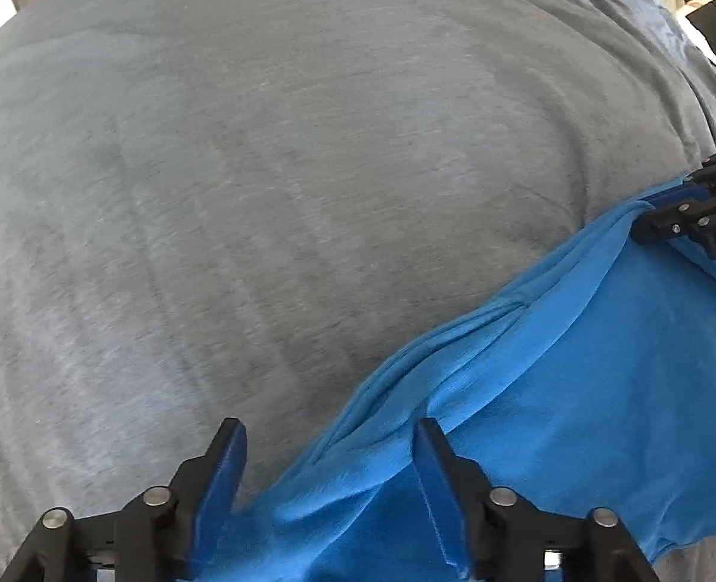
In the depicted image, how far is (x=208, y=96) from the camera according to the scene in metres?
0.194

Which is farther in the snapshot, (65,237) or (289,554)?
(65,237)

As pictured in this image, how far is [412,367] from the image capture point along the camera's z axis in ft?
0.406

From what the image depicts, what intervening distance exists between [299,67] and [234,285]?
15.2 centimetres

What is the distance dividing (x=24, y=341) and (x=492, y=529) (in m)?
0.228

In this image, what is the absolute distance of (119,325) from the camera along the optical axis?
0.143 metres

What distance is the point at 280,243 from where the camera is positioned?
0.518 ft

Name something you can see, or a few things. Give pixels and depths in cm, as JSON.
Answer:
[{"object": "grey bedspread", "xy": [211, 197], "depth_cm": 16.6}]

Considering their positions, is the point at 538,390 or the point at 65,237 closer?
the point at 538,390

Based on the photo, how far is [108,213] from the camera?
165mm

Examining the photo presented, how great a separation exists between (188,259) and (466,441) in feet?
0.457

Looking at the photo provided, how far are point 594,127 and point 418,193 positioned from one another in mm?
156

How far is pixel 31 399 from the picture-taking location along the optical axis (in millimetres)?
128

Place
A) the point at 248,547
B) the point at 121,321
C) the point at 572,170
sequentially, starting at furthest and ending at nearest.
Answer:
the point at 572,170 > the point at 121,321 > the point at 248,547

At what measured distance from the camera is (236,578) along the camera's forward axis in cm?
8.5

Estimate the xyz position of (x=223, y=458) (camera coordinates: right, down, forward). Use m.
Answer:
(-0.035, 0.043, 0.084)

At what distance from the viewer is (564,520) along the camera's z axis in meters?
0.064

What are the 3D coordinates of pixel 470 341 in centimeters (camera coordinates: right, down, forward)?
(3.9, 1.7, 12.2)
